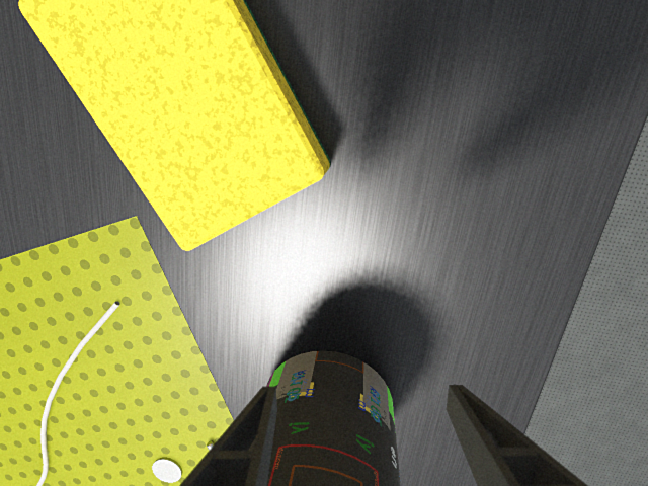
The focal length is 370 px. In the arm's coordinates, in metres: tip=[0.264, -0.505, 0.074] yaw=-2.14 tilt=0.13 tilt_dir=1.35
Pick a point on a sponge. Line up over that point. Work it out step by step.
Sponge: pixel (186, 104)
Spot straight below the gripper: (364, 257)
Offset right in the image ≈ -0.068 m
Offset up in the image ≈ 0.071 m
Image right, in the arm's axes = (cos(yaw), sin(yaw)) = (cos(-2.14), sin(-2.14)) = (-0.539, -0.842)
Image up, in the arm's axes = (-sin(yaw), cos(yaw)) = (0.842, -0.539)
Move = offset right × image right + offset up × image up = -0.068 × (-0.539, -0.842) + 0.071 × (0.842, -0.539) = (0.096, 0.019) m
New position = tip + move = (0.264, -0.505) + (0.096, 0.019) = (0.360, -0.486) m
Distance to move = √(0.096² + 0.019²) = 0.098 m
Lined up already (within 0.02 m)? 0.098 ≥ 0.02, so no
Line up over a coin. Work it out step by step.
Coin: pixel (167, 469)
Spot straight below the gripper: (364, 257)
Offset right in the image ≈ -0.125 m
Offset up in the image ≈ -0.155 m
Image right, in the arm's axes = (cos(yaw), sin(yaw)) = (cos(-2.14), sin(-2.14)) = (-0.539, -0.842)
Image up, in the arm's axes = (-sin(yaw), cos(yaw)) = (0.842, -0.539)
Move = offset right × image right + offset up × image up = -0.125 × (-0.539, -0.842) + (-0.155) × (0.842, -0.539) = (-0.063, 0.189) m
New position = tip + move = (0.264, -0.505) + (-0.063, 0.189) = (0.201, -0.316) m
Distance to move = √((-0.063)² + 0.189²) = 0.199 m
Lined up already (within 0.02 m)? 0.199 ≥ 0.02, so no
